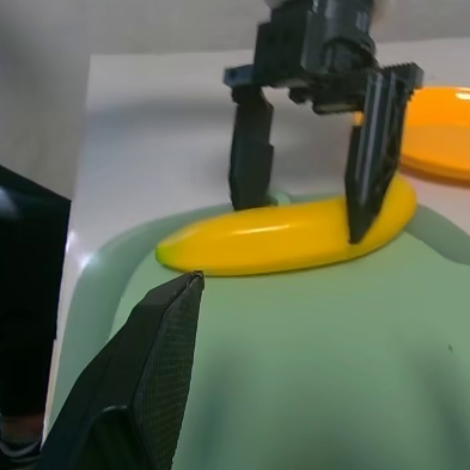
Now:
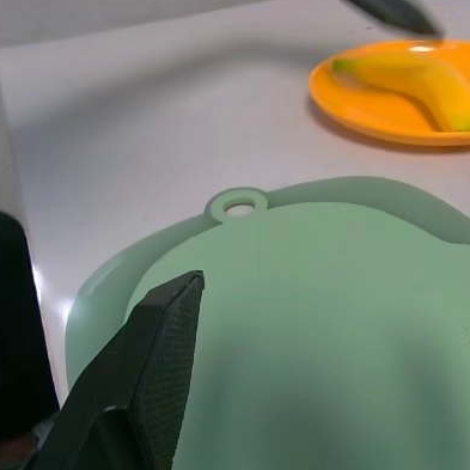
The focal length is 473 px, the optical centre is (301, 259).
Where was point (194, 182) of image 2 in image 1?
hidden
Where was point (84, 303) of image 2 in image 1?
[104, 258]
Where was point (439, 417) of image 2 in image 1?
[400, 407]
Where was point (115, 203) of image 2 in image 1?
[155, 185]
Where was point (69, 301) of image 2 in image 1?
[88, 256]
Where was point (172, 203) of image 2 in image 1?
[205, 193]
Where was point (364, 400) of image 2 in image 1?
[332, 379]
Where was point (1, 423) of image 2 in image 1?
[23, 395]
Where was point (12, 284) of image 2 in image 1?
[57, 256]
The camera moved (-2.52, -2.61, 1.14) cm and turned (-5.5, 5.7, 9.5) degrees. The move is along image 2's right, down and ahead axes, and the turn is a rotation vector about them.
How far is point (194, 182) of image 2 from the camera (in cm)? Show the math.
Match in image 1: hidden, so can't triangulate
Estimated depth ≈ 31.3 cm
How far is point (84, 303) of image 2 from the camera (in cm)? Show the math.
Match in image 1: (104, 258)
Lens distortion: small
Corrected for the turn = (104, 258) rotated by (5.5, -5.7, -9.5) degrees = (45, 250)
Parallax in y = 250 − 303 = -53 px
Pixels from centre = 250 − 259 = -9 px
Depth = (focal length × move down − pixels from centre × move ahead) ÷ parallax = (473 × (-2.61) − (-9) × 1.14) ÷ (-53) = (-1234.53 − (-10.26)) ÷ (-53) = -1224.27 ÷ (-53) = 23.1 cm
